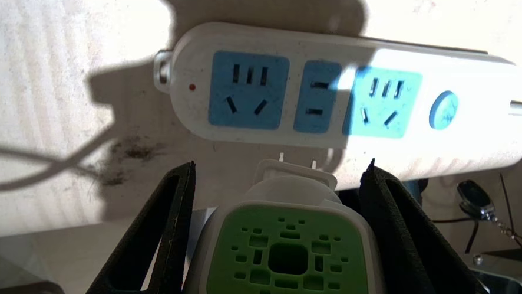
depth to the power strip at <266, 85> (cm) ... 18
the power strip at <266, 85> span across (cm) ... 5
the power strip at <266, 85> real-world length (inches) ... 7
